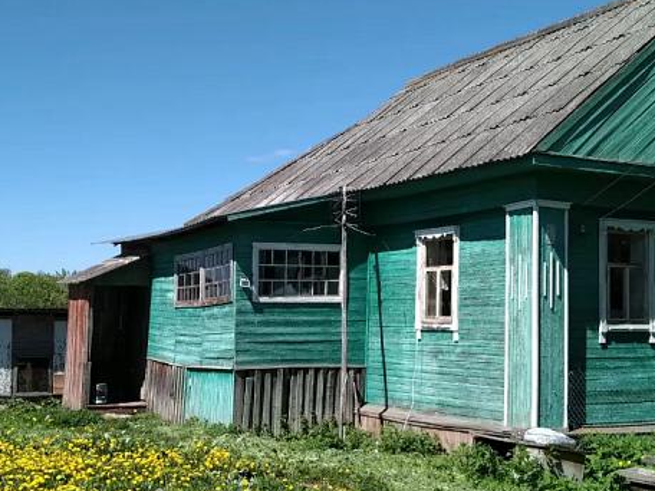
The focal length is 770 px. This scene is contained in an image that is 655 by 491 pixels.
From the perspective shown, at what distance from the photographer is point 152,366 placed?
18271 millimetres

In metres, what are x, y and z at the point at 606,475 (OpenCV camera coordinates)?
(3.51, 2.91, 9.78)

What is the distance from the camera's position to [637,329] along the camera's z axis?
1243cm

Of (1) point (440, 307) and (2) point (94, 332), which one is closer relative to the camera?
(1) point (440, 307)

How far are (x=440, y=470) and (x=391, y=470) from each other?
27.3 inches

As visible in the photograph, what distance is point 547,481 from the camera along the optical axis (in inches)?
374

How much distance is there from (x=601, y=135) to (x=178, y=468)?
7.99m

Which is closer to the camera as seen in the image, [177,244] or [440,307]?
[440,307]

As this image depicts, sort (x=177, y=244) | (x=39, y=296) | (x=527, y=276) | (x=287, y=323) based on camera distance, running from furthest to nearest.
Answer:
(x=39, y=296)
(x=177, y=244)
(x=287, y=323)
(x=527, y=276)

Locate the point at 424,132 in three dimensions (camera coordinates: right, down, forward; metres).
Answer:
(1.92, -2.24, 15.66)

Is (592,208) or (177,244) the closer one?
(592,208)

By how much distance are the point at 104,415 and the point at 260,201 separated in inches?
229

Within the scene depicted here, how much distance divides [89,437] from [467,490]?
5812 millimetres

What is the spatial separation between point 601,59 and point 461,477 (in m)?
7.31

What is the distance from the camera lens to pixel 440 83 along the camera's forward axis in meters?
19.5

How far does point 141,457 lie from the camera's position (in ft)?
32.0

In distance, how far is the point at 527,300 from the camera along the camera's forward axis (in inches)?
453

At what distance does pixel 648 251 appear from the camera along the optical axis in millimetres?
12812

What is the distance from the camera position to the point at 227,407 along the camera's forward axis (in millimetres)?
13851

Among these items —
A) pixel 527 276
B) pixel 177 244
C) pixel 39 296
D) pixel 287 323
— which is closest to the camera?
pixel 527 276

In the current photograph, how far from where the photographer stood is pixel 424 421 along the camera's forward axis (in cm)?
1282

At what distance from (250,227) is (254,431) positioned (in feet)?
12.1

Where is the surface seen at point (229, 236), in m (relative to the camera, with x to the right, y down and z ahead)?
(-1.86, -0.17, 14.36)
